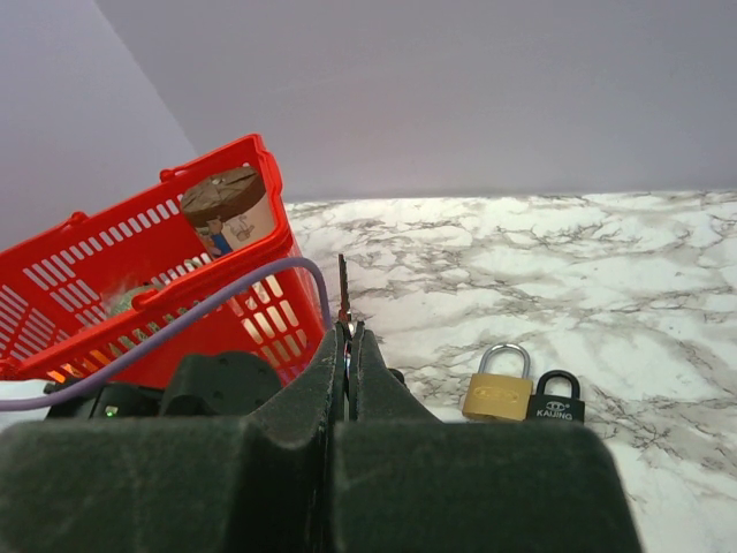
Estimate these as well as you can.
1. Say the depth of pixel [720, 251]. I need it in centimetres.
53.7cm
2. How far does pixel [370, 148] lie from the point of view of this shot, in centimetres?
81.5cm
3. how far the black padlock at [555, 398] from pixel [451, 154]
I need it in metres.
0.451m
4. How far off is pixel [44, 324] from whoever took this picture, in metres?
0.683m
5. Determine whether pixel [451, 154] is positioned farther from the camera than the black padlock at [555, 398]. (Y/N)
Y
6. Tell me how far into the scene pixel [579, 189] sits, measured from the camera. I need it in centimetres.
70.3cm
